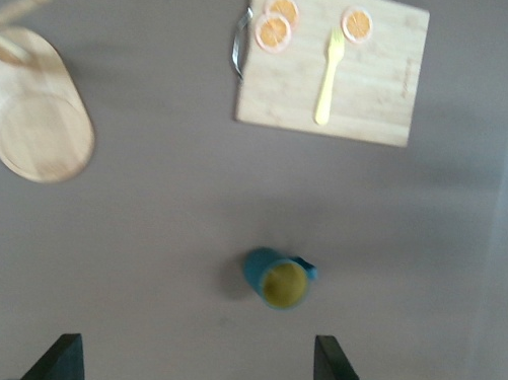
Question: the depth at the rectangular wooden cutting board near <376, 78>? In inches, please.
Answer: 27.1 in

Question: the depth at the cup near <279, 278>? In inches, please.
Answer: 25.9 in

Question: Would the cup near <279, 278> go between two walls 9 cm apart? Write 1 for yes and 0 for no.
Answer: 0

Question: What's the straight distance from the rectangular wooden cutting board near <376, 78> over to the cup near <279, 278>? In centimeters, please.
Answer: 38.9 cm

